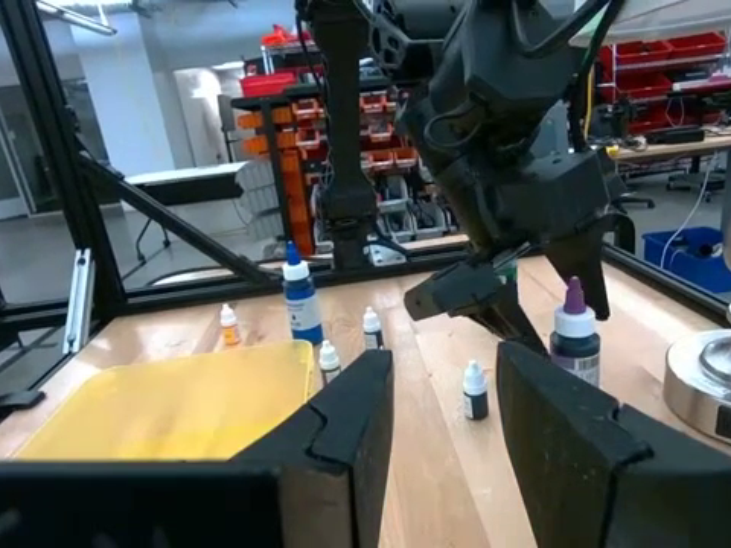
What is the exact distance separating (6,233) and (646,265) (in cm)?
504.0

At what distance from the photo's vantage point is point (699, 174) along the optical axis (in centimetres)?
362.5

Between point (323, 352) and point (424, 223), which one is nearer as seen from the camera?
point (323, 352)

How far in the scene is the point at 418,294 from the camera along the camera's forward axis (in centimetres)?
30.9

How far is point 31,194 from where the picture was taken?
4274 mm

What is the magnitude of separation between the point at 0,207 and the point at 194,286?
4403mm

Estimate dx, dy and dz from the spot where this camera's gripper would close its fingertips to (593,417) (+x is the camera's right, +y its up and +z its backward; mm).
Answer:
(14, -1, 41)

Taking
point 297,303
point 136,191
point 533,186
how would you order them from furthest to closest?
point 136,191 > point 297,303 > point 533,186

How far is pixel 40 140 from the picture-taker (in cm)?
67.2

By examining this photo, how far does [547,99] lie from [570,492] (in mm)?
239

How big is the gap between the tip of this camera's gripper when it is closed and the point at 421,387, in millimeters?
348

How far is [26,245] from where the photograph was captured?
12.955 ft

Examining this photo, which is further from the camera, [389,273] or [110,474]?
[389,273]

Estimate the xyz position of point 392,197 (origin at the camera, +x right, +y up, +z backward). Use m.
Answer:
(0.137, 0.380, -2.424)

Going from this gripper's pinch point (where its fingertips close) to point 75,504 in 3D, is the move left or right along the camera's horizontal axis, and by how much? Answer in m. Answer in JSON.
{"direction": "left", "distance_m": 0.039}

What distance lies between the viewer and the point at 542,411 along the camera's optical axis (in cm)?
7.8

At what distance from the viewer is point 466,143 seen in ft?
1.031

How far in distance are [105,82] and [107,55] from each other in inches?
8.94

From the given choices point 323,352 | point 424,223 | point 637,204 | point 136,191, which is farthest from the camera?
point 637,204

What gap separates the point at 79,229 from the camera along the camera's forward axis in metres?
0.705

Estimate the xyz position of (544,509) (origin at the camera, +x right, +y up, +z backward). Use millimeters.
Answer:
(30, -39, -79)

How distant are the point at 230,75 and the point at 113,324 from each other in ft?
13.730

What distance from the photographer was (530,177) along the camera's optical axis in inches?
11.65

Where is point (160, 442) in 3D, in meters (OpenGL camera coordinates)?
(-0.171, -0.141, -0.421)

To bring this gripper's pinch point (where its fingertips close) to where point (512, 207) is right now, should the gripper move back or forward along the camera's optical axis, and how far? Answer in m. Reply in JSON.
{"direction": "forward", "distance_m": 0.206}

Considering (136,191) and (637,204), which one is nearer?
(136,191)

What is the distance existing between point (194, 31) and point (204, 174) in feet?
5.294
